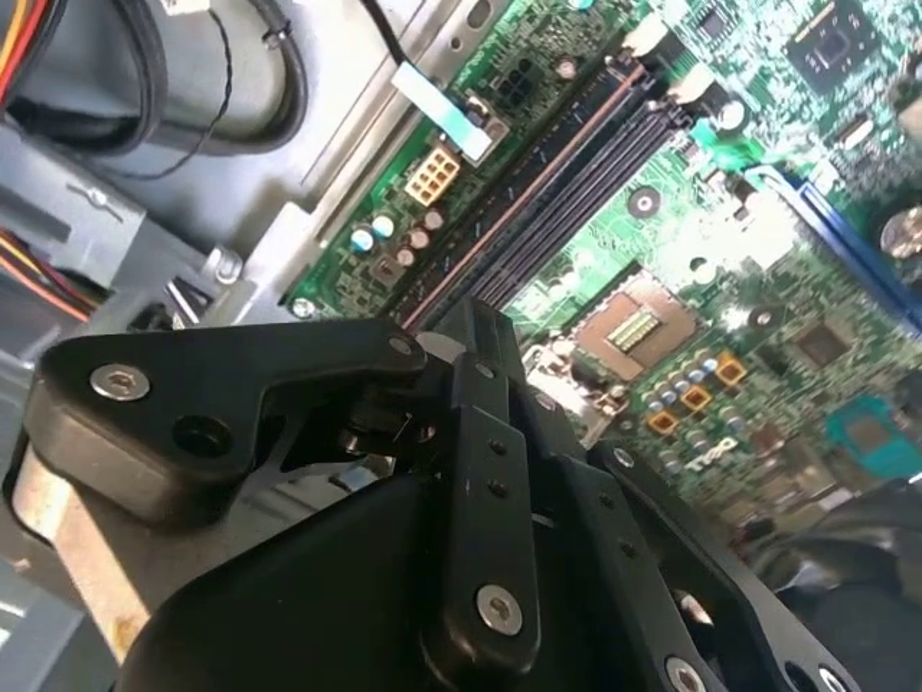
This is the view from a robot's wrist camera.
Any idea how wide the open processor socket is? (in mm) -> 39
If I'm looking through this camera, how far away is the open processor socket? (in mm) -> 237
